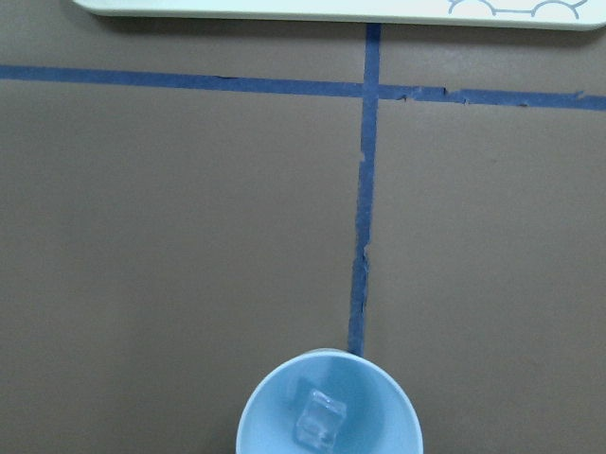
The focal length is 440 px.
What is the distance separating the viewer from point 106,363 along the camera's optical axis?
26.7 centimetres

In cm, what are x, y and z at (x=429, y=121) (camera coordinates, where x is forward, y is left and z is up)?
(28.1, -8.0, 6.7)

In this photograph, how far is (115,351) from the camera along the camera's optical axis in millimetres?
268

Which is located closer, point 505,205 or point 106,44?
point 505,205

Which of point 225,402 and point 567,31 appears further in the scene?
point 567,31

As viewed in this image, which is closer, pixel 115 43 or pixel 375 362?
pixel 375 362

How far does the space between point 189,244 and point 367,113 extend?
14.1 centimetres

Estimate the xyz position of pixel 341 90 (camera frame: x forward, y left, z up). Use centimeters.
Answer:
(28.6, -2.4, 8.8)

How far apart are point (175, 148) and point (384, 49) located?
15.2 centimetres

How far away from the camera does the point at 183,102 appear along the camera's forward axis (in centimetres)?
28.8

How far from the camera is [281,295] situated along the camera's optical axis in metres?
0.270

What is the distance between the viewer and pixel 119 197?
28.1 cm

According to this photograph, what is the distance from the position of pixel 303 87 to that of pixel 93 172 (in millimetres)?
147

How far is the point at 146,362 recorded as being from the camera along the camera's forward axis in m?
0.267

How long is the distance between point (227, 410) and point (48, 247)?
152 mm

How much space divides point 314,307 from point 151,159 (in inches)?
5.59

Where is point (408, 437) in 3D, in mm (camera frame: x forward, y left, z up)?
(191, -46, -93)

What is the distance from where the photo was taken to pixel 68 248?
27.8 cm

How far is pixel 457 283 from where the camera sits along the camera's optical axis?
26.7 centimetres

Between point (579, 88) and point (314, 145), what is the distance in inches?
6.87

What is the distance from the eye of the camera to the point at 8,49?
29.7 cm
